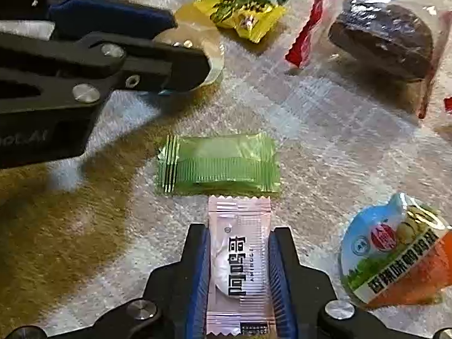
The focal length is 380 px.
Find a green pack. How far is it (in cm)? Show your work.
Location: (240, 162)
Edges: (158, 167), (278, 164)
Size in pixels = √((278 - 158)² + (167 - 164)²) = 120 px
True size ≈ 4.7 cm
Distance = focal length × true size / size in pixels = 380 × 4.7 / 120 = 14.9 cm
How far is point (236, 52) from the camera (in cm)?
17.6
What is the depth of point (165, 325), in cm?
7.5
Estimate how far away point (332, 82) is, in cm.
16.8
